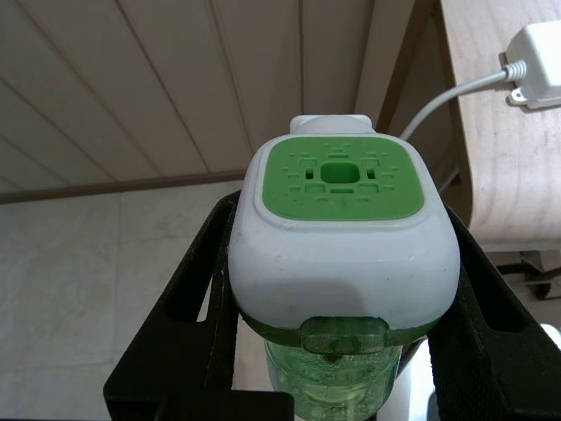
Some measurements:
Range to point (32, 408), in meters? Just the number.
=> 0.974
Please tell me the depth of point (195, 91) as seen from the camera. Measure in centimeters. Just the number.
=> 71.1
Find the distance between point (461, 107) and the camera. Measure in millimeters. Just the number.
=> 280
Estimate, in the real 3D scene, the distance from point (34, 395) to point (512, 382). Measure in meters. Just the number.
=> 1.203
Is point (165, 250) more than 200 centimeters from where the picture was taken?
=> No.
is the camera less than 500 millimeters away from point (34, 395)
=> No.
